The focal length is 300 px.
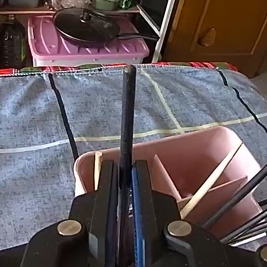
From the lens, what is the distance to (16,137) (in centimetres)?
37.9

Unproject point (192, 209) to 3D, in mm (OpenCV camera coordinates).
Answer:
(47, 63, 238)

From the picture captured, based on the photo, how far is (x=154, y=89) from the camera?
510mm

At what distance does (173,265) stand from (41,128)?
14.01 inches

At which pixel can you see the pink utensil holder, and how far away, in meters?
(209, 149), 0.274 meters

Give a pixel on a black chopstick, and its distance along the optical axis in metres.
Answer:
(129, 120), 0.116 metres

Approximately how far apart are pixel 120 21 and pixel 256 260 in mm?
1520

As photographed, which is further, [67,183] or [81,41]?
[81,41]

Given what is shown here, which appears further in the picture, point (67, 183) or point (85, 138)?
point (85, 138)

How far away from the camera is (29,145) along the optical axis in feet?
1.234

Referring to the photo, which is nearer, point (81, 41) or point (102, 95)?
point (102, 95)

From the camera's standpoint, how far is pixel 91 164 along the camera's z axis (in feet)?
0.720

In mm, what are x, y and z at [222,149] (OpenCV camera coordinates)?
(83, 17, 273)

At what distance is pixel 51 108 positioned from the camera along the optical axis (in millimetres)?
427

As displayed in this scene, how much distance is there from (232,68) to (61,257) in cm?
63.0

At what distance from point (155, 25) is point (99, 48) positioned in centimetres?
30.6

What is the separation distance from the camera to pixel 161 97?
0.501 metres

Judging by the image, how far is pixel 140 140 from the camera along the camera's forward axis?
0.429 m

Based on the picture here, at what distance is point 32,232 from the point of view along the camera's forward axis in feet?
0.978
